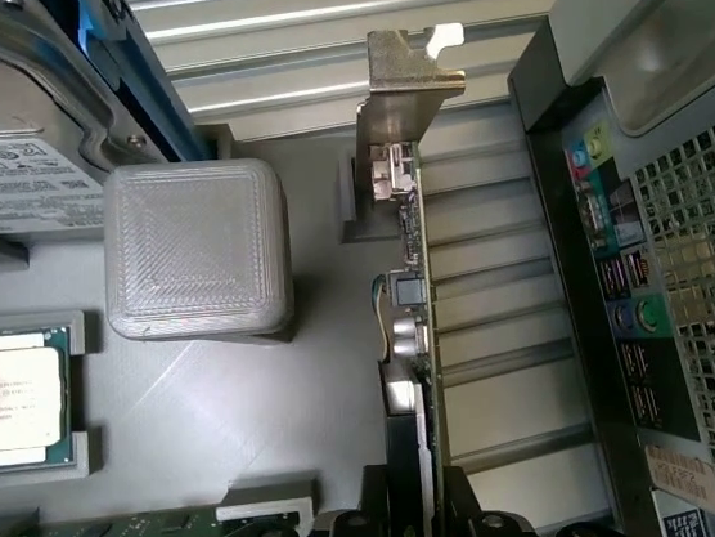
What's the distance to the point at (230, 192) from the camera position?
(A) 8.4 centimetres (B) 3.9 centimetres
(A) 8.4 centimetres
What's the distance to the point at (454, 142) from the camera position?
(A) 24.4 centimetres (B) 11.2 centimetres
(A) 24.4 centimetres
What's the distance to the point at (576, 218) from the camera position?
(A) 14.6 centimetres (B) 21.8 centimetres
(B) 21.8 centimetres
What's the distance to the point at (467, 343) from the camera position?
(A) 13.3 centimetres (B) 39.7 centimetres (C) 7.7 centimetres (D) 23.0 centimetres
(D) 23.0 centimetres
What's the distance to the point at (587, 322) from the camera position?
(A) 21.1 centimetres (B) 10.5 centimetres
(A) 21.1 centimetres
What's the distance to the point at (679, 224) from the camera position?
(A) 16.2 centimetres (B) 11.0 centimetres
(A) 16.2 centimetres
